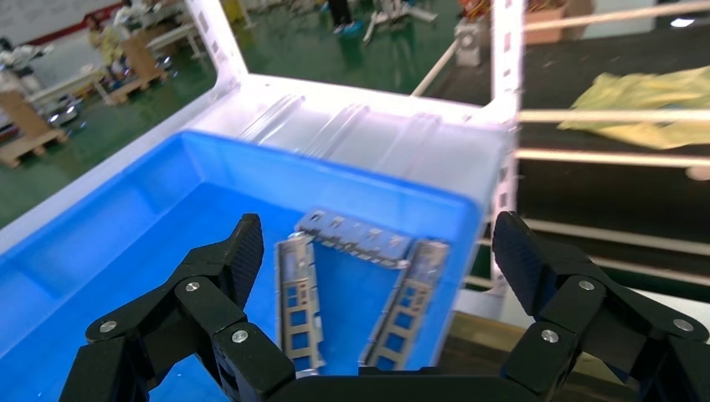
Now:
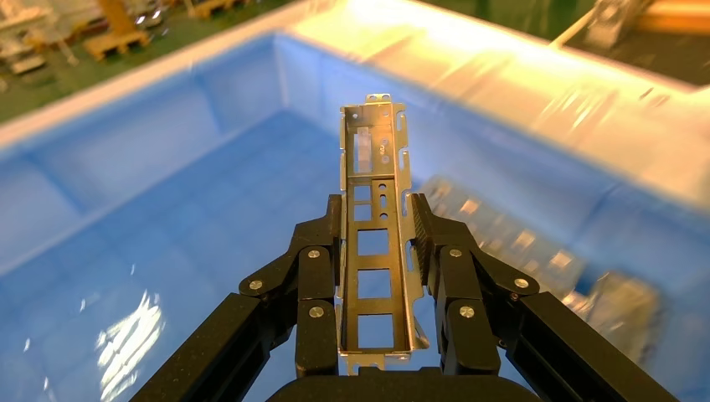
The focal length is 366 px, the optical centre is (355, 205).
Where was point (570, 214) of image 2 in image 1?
[393, 212]
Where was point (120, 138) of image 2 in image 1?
[79, 235]
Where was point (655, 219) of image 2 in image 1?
[429, 204]
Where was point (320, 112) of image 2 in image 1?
[228, 182]
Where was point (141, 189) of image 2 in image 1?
[101, 269]
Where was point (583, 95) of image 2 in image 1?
[419, 125]
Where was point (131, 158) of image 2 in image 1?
[89, 248]
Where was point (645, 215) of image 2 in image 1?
[424, 203]
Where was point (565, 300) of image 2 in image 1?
[398, 266]
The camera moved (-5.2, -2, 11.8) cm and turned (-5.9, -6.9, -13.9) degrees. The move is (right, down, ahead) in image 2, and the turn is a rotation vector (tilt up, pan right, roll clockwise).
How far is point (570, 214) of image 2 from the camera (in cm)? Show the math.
In image 1: (393, 212)
Lens distortion: small
Corrected for the turn = (393, 212) rotated by (5.9, 6.9, 13.9) degrees = (440, 189)
Disparity in x = 440 - 570 = -130 px
Pixels from centre = 440 - 355 = 85 px
Depth = (focal length × move right - pixels from centre × move ahead) / disparity = (366 × (-5.2) - 85 × 11.8) / (-130) = (-1903.2 - 1003) / (-130) = -2906.2 / (-130) = 22.4 cm
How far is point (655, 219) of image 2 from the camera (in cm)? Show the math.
In image 1: (429, 204)
Lens distortion: small
Corrected for the turn = (429, 204) rotated by (5.9, 6.9, 13.9) degrees = (479, 190)
Disparity in x = 479 - 655 = -176 px
Pixels from centre = 479 - 355 = 124 px
Depth = (focal length × move right - pixels from centre × move ahead) / disparity = (366 × (-5.2) - 124 × 11.8) / (-176) = (-1903.2 - 1463.2) / (-176) = -3366.4 / (-176) = 19.1 cm
